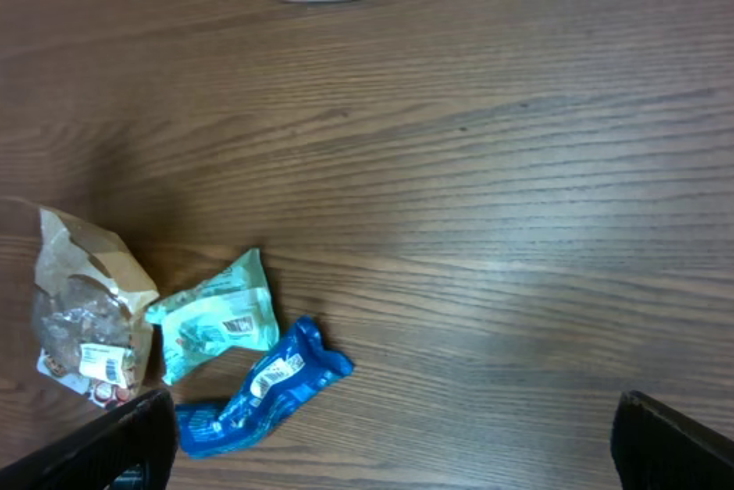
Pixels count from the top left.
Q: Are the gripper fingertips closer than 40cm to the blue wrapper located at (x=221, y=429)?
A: yes
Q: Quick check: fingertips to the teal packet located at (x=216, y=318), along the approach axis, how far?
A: 24.2cm
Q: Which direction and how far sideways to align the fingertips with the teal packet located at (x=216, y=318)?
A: left 14.7cm
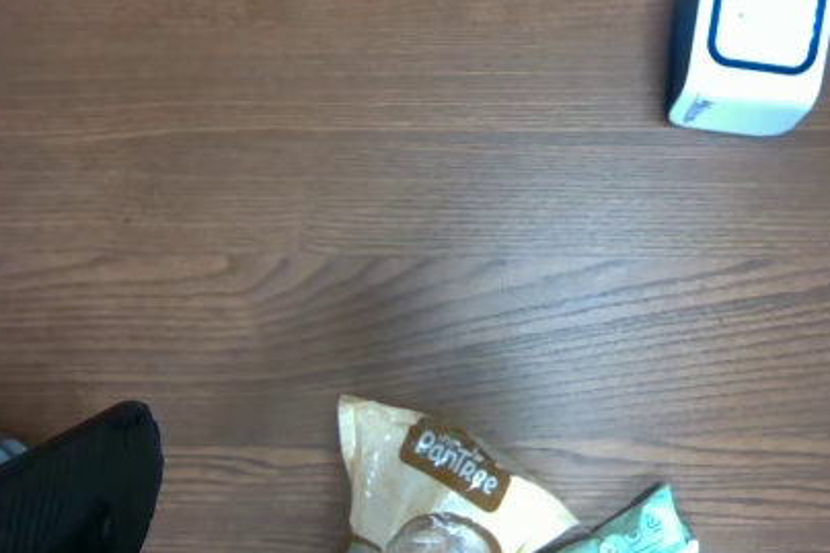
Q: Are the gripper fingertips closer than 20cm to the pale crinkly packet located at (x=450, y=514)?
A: no
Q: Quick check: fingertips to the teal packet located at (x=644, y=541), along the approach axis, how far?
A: 20.2cm
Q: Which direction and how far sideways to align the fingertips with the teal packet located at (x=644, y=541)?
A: right 8.6cm
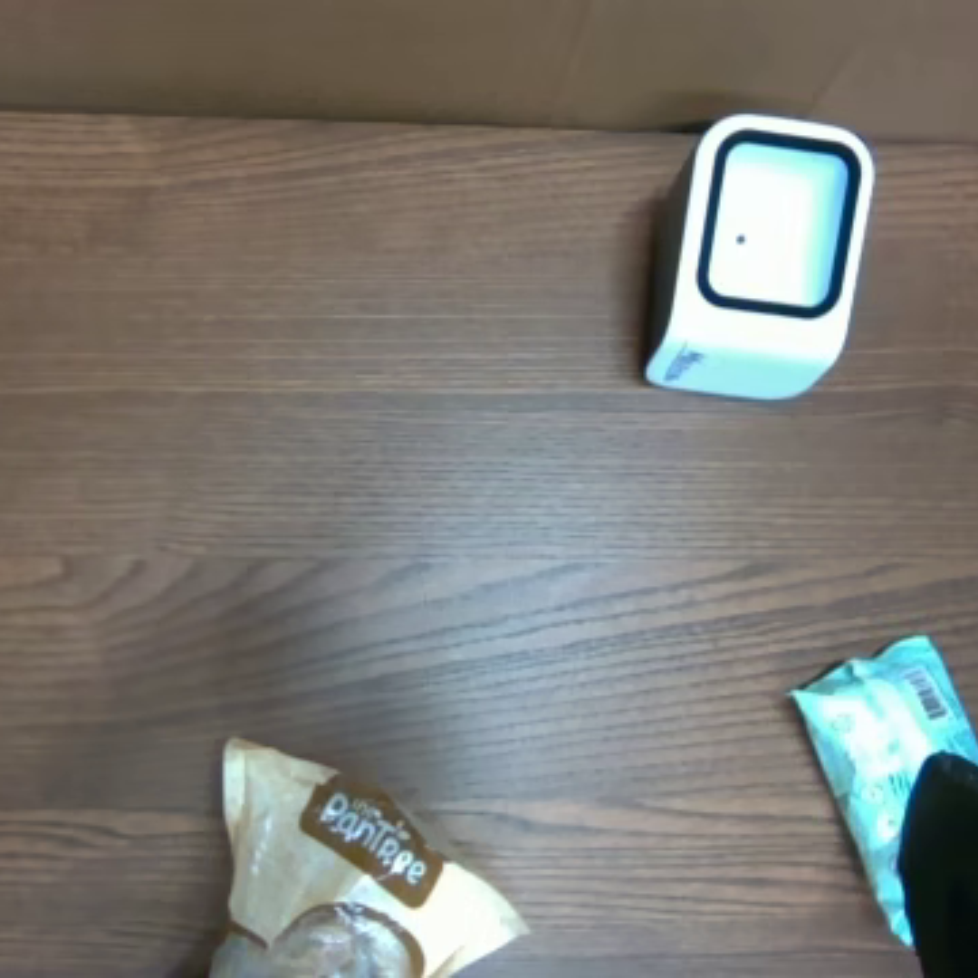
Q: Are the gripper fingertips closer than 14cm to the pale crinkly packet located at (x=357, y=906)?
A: no
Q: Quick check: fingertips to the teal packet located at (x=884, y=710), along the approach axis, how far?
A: 27.0cm
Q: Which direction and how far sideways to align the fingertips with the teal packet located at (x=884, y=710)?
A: right 22.5cm
